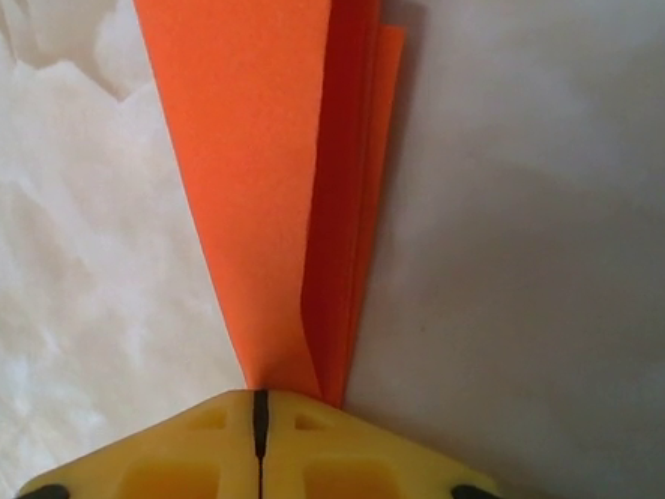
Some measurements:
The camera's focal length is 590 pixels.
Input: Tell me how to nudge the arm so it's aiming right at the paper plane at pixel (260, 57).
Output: 0.0 inches to the left and 2.2 inches up
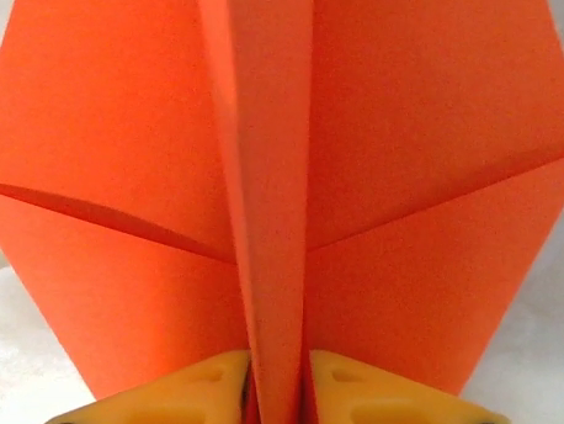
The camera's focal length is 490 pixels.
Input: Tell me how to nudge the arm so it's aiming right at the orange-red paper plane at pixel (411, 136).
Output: 0.8 inches to the right and 1.8 inches up
